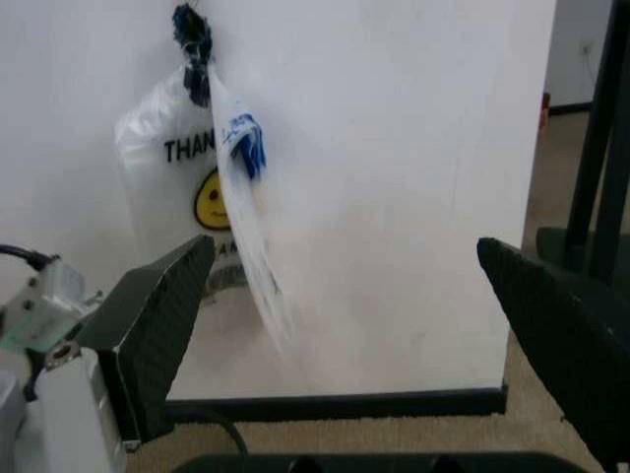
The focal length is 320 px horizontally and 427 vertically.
**Can you measure the surface at x=301, y=115 to the surface at x=205, y=201?**
roughly 0.193 meters

**From this vantage point, how far off is the surface at x=301, y=115?**
It's roughly 0.514 meters from the lens.

**I want to know how far the surface at x=205, y=201 is from the camera.**
The surface at x=205, y=201 sits about 0.536 meters away.

**What's the camera's distance to the surface at x=437, y=250?**
0.570 meters from the camera.

**how far away is the surface at x=307, y=180 from the camera in this shot**
Somewhere near 0.545 meters.

**Say the depth of the surface at x=386, y=274.**
Estimated at 0.589 meters.

**the depth at the surface at x=328, y=111?**
Depth: 0.510 meters.

**Depth reading at the surface at x=351, y=389?**
The depth is 0.678 meters.

